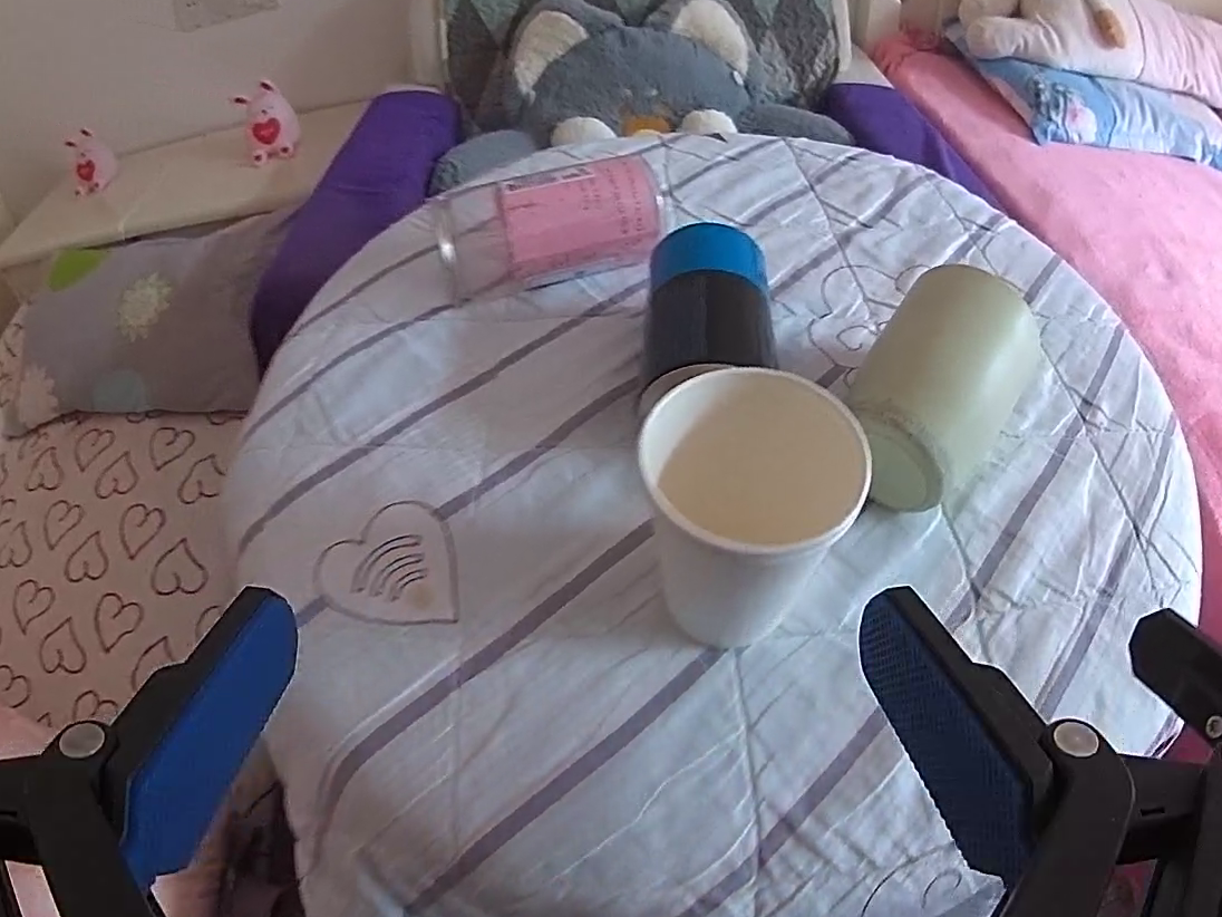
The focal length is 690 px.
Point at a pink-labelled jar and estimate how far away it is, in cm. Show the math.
Pixel: (517, 233)
Endpoints: (440, 250), (665, 200)
Size in pixels = sqrt((665 - 440)^2 + (250 - 200)^2) = 230 px
Real size ≈ 13.3 cm
Depth = focal length * real size / size in pixels = 690 * 13.3 / 230 = 39.9 cm
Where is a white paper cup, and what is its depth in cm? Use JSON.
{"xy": [753, 464], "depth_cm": 21.0}
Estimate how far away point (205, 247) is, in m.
1.01
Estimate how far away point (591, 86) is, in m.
0.94
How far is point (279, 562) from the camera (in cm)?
29.0
